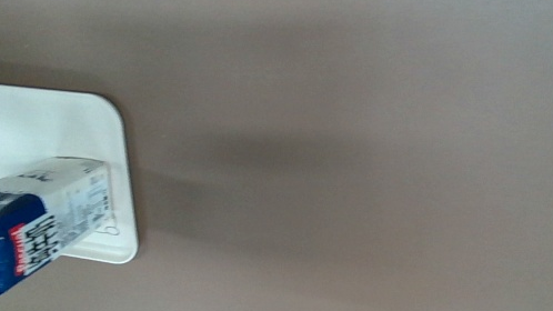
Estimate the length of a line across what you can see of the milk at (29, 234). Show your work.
True span ≈ 9.5 cm
Edges: (7, 178), (42, 267)
Span in the image = √((42 - 7)² + (267 - 178)²) = 96 px
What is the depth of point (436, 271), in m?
0.477
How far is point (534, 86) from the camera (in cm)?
37.9
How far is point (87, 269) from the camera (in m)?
0.579
